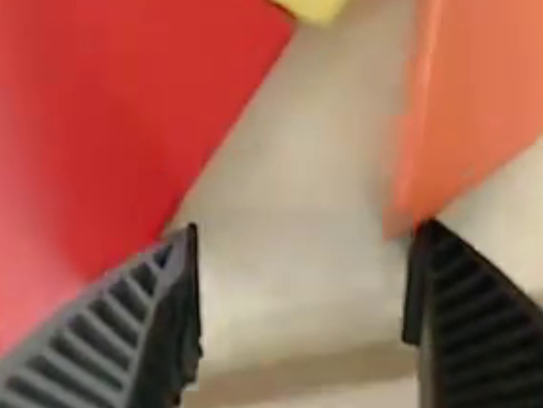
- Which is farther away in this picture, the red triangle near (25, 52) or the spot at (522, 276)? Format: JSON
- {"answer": "spot at (522, 276)"}
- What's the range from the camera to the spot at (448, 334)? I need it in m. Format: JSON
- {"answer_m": 0.101}
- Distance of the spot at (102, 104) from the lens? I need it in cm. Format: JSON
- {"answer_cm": 10.5}
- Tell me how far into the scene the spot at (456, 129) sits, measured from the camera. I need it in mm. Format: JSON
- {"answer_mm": 111}
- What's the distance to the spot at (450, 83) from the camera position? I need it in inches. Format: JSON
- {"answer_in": 4.2}
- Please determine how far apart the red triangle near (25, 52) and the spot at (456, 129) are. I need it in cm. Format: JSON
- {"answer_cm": 5.4}
